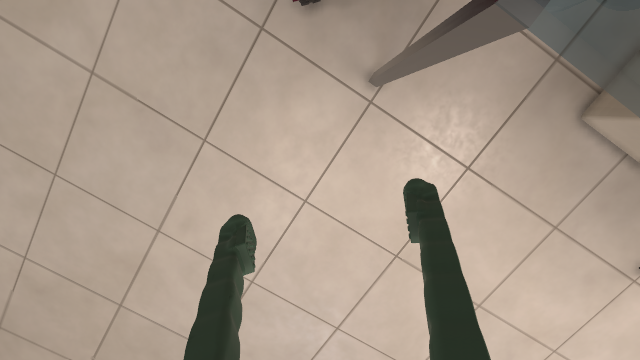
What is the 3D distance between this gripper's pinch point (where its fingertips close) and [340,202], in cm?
89.2

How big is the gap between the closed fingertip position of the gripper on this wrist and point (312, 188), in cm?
87.5

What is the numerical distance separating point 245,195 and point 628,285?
164.8 centimetres

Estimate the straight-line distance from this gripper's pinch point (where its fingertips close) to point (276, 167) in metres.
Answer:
0.88

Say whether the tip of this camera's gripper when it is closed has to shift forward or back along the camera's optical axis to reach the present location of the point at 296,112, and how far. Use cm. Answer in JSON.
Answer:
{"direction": "forward", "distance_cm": 79.8}

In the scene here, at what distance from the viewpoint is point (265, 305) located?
1201 millimetres

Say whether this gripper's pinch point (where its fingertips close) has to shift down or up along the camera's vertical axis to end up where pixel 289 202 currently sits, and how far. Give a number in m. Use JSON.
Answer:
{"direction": "down", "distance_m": 0.068}

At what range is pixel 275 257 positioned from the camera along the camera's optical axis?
3.718ft

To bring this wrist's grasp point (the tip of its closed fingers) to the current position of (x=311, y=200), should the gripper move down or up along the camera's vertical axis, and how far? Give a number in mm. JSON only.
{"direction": "down", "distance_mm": 60}

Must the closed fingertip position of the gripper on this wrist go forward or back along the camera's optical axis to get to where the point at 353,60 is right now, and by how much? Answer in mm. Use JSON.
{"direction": "forward", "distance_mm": 746}

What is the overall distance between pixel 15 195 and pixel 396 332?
1730mm

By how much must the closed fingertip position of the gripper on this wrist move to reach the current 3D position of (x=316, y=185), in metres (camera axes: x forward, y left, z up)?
(0.870, 0.019, 0.000)

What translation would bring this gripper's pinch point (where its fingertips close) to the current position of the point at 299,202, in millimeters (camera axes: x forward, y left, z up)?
(891, 87, -68)

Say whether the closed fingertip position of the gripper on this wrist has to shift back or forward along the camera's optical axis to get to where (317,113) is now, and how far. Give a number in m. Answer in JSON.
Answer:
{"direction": "forward", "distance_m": 0.797}

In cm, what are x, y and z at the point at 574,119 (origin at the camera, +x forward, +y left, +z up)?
(94.9, -91.0, 21.6)

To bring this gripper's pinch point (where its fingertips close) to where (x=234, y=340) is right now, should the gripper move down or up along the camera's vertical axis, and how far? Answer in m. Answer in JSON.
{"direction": "down", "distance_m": 0.030}

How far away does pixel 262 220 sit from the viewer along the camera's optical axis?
1.09 metres

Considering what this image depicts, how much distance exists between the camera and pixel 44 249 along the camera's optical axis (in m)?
1.16

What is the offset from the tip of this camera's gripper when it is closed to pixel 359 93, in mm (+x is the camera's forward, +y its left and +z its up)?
(774, -136, 330)

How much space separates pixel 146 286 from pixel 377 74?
1299mm
